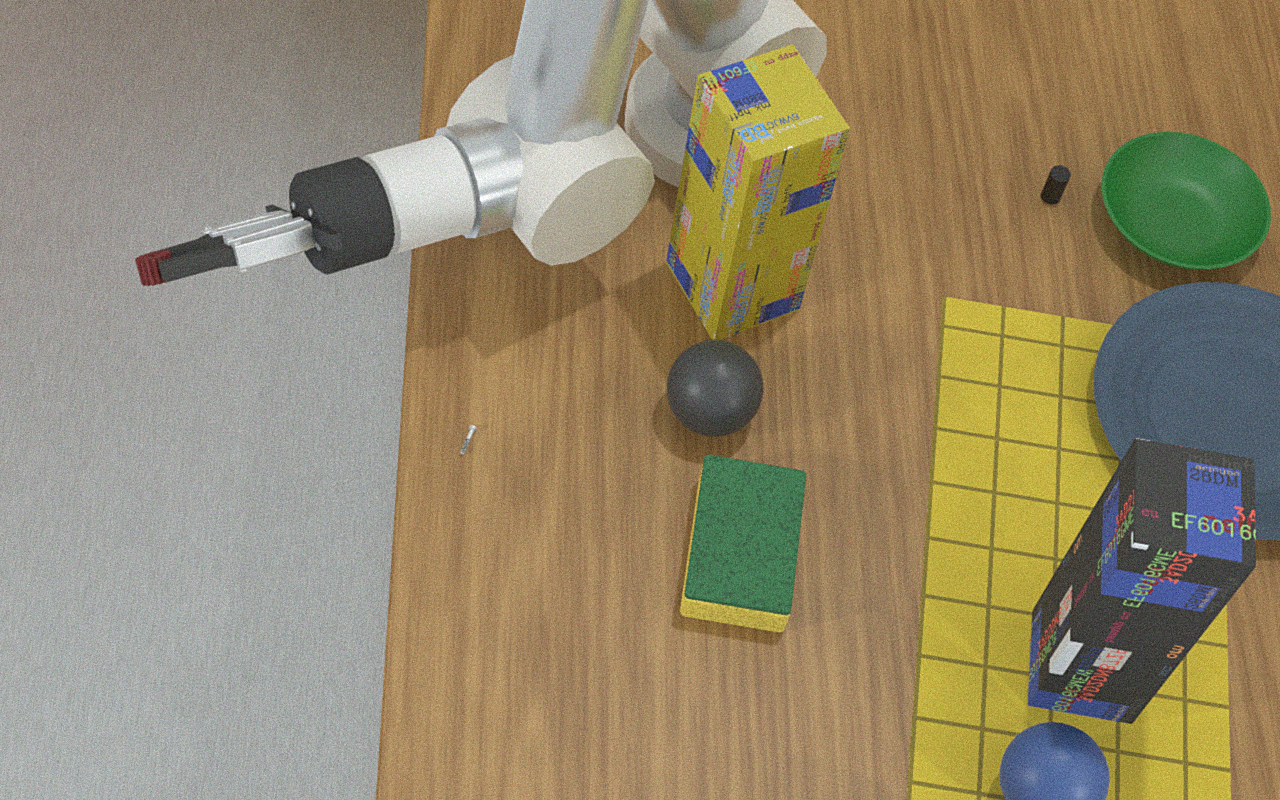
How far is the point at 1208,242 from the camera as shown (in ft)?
4.853

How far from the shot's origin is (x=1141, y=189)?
150.0 centimetres

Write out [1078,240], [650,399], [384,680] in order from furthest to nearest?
1. [1078,240]
2. [650,399]
3. [384,680]

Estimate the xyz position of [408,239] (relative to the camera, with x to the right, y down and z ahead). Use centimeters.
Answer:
(-15.0, -10.4, 126.3)

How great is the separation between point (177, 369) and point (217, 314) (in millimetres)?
87

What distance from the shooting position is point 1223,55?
5.211 ft

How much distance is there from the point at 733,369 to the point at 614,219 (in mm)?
132

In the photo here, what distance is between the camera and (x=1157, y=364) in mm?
1411

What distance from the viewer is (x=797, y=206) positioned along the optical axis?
1.292 meters

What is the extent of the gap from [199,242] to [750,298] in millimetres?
381

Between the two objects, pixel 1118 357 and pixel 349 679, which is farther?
pixel 349 679

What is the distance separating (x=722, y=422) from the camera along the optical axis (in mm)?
1312

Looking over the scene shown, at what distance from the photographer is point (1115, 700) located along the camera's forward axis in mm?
1239

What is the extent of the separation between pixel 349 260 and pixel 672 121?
317 mm

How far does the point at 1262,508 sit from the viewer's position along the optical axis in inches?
53.13

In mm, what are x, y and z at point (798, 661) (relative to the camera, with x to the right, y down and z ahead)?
(103, 170, 1270)

